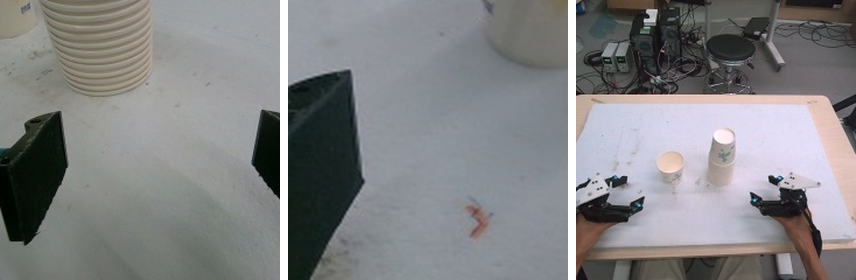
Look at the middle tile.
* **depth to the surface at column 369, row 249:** 0.142 metres
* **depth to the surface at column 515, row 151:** 0.161 metres
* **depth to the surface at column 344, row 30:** 0.218 metres
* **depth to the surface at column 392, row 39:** 0.211 metres
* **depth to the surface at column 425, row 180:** 0.157 metres
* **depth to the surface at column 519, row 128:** 0.168 metres
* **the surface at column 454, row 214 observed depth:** 0.147 metres
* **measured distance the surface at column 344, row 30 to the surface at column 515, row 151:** 0.100 metres
